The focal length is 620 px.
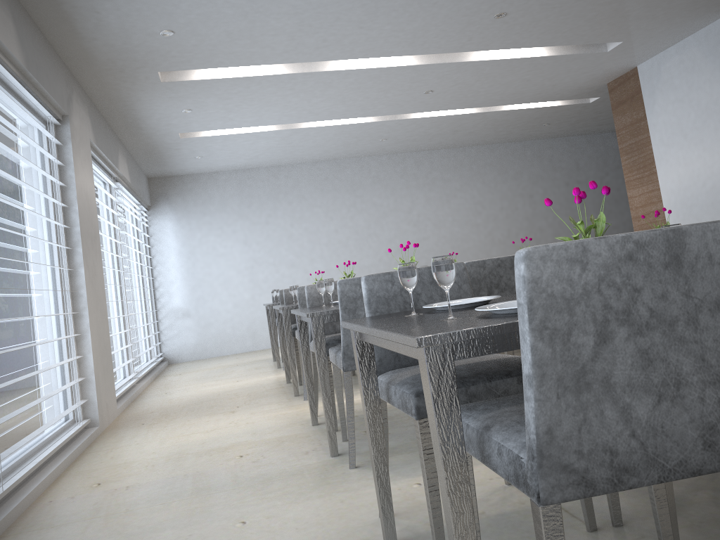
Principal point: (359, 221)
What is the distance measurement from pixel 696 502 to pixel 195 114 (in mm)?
5130

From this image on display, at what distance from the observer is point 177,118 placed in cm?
590

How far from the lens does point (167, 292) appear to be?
828 cm

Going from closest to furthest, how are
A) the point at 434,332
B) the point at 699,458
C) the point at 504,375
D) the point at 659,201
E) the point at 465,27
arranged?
the point at 699,458 → the point at 434,332 → the point at 504,375 → the point at 465,27 → the point at 659,201

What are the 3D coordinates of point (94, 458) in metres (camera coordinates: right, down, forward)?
(-1.43, 1.28, 3.35)

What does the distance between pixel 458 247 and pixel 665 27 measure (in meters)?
4.52

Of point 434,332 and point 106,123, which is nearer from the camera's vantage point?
point 434,332

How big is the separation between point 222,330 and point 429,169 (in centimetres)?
375

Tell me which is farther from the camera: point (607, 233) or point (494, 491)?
point (607, 233)

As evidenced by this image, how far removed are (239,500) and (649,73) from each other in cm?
568

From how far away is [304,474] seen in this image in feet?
8.28

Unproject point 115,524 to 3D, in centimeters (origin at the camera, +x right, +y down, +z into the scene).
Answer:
(-88, 110, 225)

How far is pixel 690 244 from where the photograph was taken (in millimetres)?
950

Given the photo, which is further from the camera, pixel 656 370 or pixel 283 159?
pixel 283 159

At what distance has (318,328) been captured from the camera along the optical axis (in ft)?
9.06

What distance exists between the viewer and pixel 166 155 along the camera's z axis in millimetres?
7258

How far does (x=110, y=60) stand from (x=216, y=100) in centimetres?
128

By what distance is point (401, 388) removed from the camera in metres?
1.67

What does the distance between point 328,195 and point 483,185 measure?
2371 millimetres

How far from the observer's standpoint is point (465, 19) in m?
4.50

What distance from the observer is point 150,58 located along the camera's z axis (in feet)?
14.4

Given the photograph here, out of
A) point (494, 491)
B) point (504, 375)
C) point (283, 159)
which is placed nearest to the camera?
point (504, 375)

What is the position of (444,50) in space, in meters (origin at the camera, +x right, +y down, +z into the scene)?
(0.69, -1.40, 5.08)
